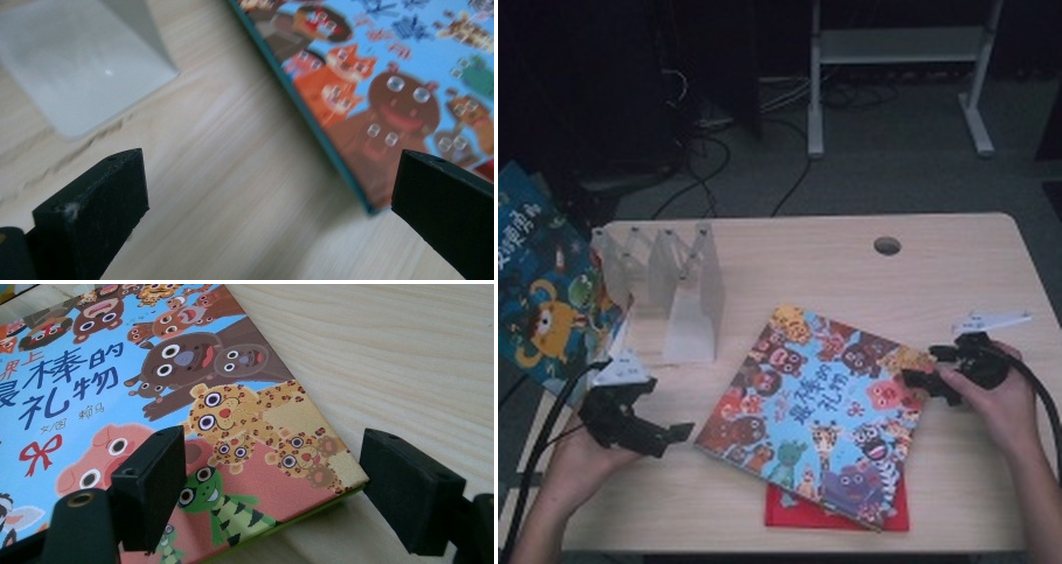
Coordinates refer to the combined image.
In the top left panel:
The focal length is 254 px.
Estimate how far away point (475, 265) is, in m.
0.062
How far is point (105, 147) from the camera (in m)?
0.153
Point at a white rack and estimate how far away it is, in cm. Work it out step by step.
Location: (75, 65)
Edge pixels: (18, 84), (152, 20)
Size in pixels = sqrt((152 - 18)^2 + (84 - 20)^2) = 148 px
True size ≈ 9.8 cm
Depth = focal length * true size / size in pixels = 254 * 9.8 / 148 = 16.8 cm
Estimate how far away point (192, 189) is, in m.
0.146
